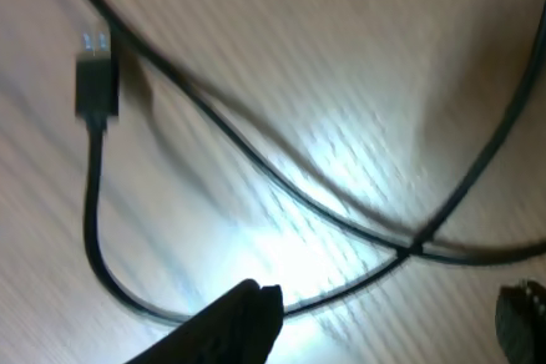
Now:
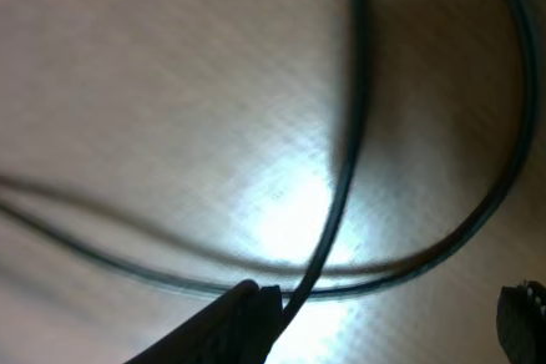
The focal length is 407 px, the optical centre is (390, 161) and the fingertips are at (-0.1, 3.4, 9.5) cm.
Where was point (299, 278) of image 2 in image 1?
[409, 238]
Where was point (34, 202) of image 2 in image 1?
[222, 109]
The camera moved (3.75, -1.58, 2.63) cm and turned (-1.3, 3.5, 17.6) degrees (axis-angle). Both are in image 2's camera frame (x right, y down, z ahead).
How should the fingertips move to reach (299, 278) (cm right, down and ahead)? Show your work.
Same point in image 1: (409, 238)
Lens distortion: small
Corrected for the turn = (409, 238) rotated by (1.3, -3.5, -17.6) degrees = (405, 223)
Parallax in x = 405 - 299 = 106 px
Pixels from centre = 405 - 390 = 15 px
Depth = (focal length × move right - pixels from centre × move ahead) / parallax = (407 × 3.75 - 15 × 2.63) / 106 = (1526.25 - 39.45) / 106 = 1486.8 / 106 = 14.0 cm
Right of the camera = (x - centre x) × depth / focal length = (299 - 390) × 14.0 / 407 = -3.1 cm
Down from the camera = (y - centre y) × depth / focal length = (278 - 161) × 14.0 / 407 = 4.0 cm
From the fingertips = (right, down, depth) - fingertips = (-3.1, 4.0, 14.0) - (-0.1, 3.4, 9.5) = (-3.0, 0.6, 4.5) cm
Would closing now pinch that exact spot? no
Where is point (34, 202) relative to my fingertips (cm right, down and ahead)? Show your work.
Same point in image 1: (222, 109)
Lens distortion: small
Corrected for the turn = (222, 109) rotated by (1.3, -3.5, -17.6) degrees = (183, 157)
Parallax in x = 183 - 34 = 149 px
Pixels from centre = 183 - 390 = -207 px
Depth = (focal length × move right - pixels from centre × move ahead) / parallax = (407 × 3.75 - (-207) × 2.63) / 149 = (1526.25 - (-544.41)) / 149 = 2070.66 / 149 = 13.9 cm
Right of the camera ≈ -12.4 cm
Down from the camera ≈ 1.4 cm
From the fingertips = (right, down, depth) - fingertips = (-12.4, 1.4, 13.9) - (-0.1, 3.4, 9.5) = (-12.3, -2.0, 4.4) cm
Would closing now pinch that exact spot? no
